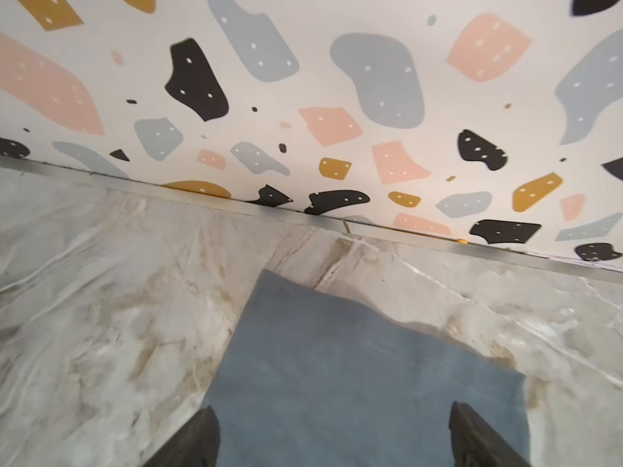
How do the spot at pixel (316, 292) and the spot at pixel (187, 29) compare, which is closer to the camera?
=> the spot at pixel (187, 29)
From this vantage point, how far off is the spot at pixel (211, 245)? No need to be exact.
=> approximately 8 inches
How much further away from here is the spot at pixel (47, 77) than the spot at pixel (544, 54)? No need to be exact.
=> approximately 2 inches
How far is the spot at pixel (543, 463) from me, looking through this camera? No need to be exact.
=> approximately 7 inches
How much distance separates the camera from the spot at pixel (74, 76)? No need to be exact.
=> approximately 7 inches
